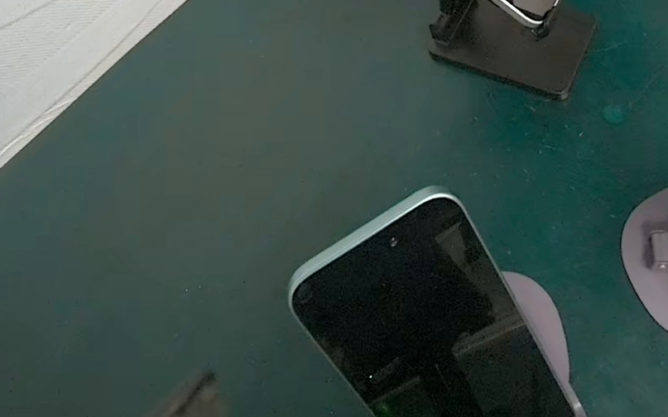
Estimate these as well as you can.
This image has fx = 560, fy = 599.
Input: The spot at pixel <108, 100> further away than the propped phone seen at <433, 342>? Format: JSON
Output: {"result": true}
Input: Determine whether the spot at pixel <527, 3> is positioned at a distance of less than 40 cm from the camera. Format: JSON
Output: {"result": true}
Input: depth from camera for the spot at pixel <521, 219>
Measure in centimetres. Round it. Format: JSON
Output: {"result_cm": 34}
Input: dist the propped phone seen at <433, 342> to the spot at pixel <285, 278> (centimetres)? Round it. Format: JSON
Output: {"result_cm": 18}
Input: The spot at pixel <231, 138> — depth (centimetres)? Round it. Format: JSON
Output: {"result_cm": 46}
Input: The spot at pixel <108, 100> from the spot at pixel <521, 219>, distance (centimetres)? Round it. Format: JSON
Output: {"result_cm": 37}
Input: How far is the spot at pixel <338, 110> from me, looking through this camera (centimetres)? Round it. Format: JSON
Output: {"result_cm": 43}
